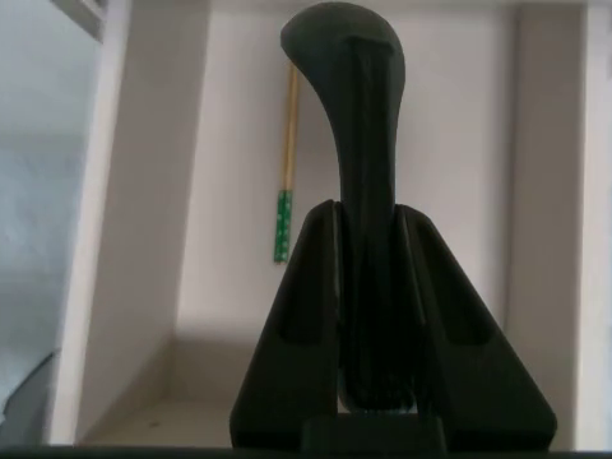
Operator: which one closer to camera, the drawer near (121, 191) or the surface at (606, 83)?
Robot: The nearer one is the surface at (606, 83).
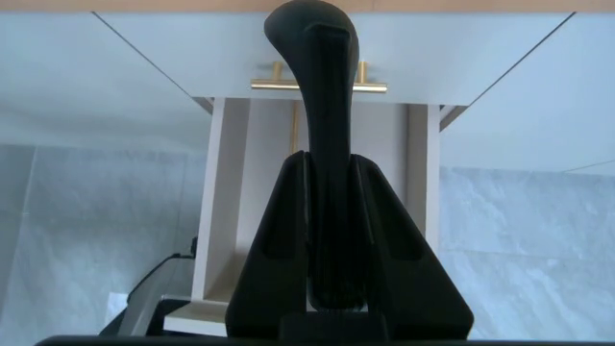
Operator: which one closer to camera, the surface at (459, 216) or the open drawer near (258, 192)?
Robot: The nearer one is the open drawer near (258, 192).
